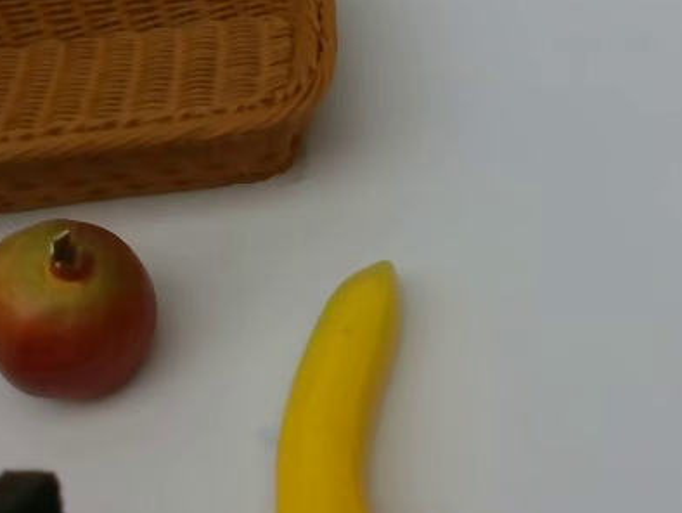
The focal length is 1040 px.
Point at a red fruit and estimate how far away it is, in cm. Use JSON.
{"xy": [61, 311], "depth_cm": 41.1}
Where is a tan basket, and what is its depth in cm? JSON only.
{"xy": [104, 58], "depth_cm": 62.4}
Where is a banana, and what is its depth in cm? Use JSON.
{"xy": [336, 489], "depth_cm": 38.7}
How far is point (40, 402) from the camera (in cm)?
45.9
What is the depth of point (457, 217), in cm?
50.6
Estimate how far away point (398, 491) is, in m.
0.410
